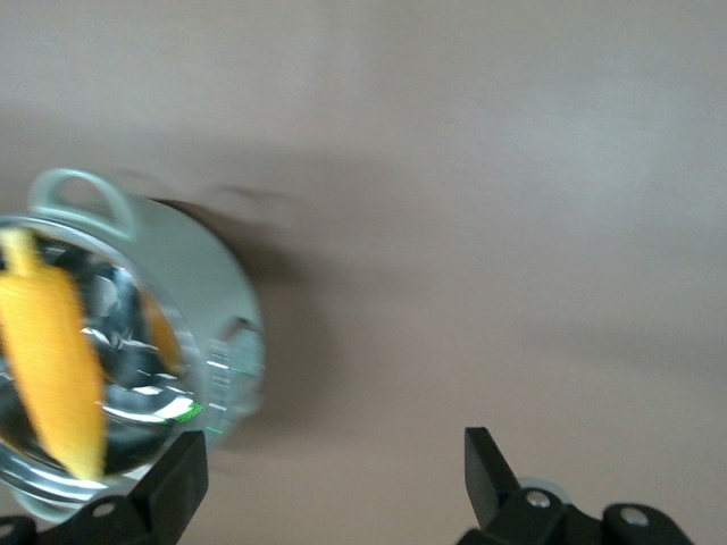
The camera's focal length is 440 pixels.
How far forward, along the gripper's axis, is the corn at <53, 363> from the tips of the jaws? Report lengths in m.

0.151

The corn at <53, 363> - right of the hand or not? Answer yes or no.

No.

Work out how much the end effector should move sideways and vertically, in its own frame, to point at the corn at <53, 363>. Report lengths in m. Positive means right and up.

[-0.213, -0.022]

